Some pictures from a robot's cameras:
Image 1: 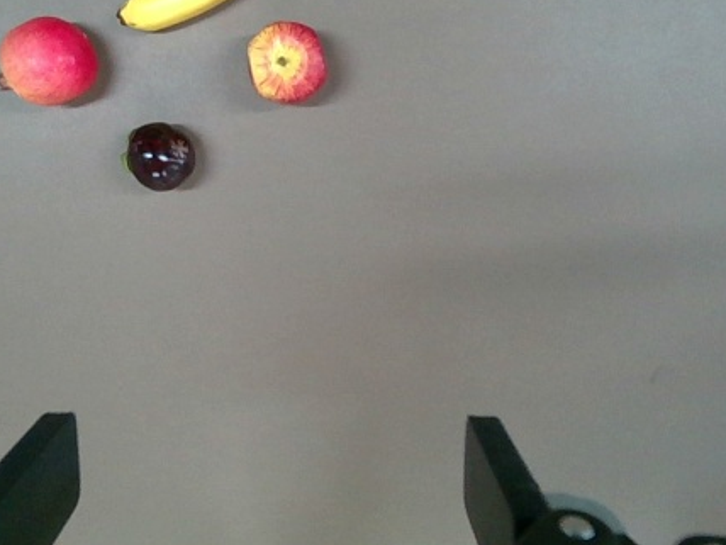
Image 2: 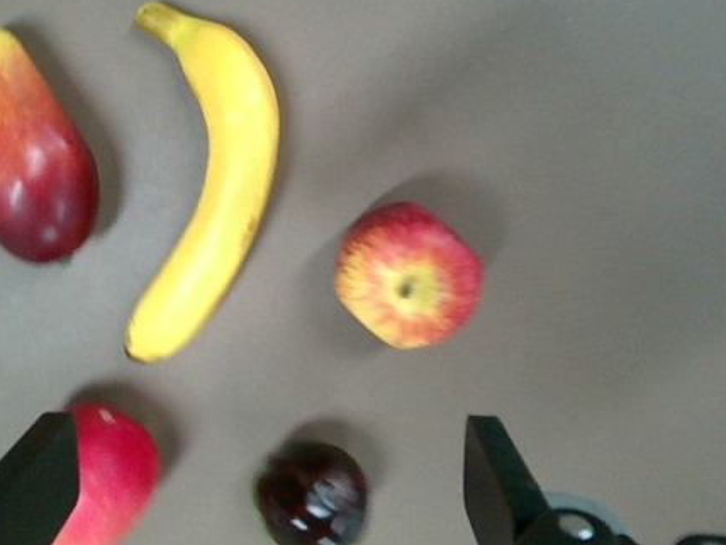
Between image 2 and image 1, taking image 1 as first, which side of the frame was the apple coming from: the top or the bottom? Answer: the top
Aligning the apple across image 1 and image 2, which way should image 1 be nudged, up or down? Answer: down
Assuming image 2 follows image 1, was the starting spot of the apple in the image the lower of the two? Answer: no
